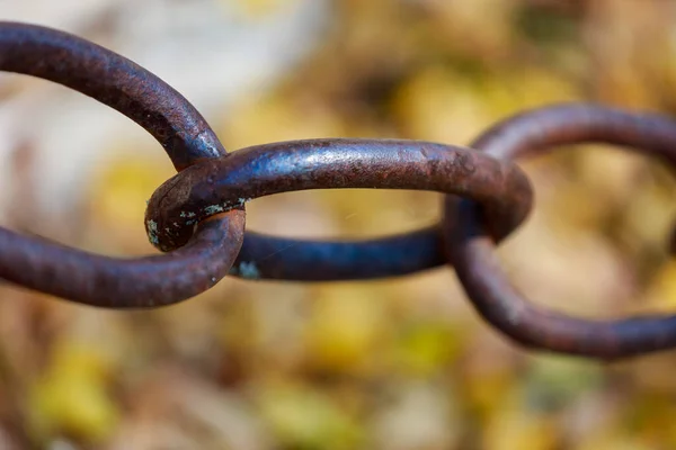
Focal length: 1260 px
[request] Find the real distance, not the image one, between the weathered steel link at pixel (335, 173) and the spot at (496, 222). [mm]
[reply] Best guess: 57 millimetres.
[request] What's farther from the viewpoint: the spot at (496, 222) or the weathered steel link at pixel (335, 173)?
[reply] It's the spot at (496, 222).
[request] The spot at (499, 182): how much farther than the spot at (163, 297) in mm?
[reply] Depth difference is 39 millimetres.
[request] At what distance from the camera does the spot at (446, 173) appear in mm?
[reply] Depth: 265 millimetres.
